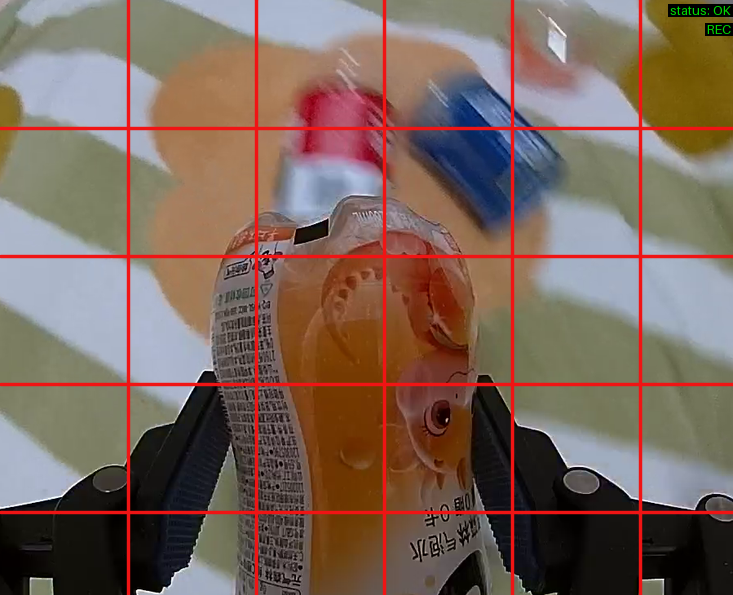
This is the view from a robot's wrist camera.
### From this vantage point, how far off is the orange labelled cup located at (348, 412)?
Somewhere near 81 millimeters.

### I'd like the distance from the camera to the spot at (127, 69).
About 327 millimeters from the camera.

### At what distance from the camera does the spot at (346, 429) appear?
The depth is 81 millimeters.

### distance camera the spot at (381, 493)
Roughly 80 millimeters from the viewpoint.

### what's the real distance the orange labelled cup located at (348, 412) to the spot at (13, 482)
Around 303 millimeters, point to point.

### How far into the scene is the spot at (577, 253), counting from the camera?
Approximately 286 millimeters.

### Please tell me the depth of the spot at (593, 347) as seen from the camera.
That's 265 millimeters.

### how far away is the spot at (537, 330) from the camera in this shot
Roughly 272 millimeters.

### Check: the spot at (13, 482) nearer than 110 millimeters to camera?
no

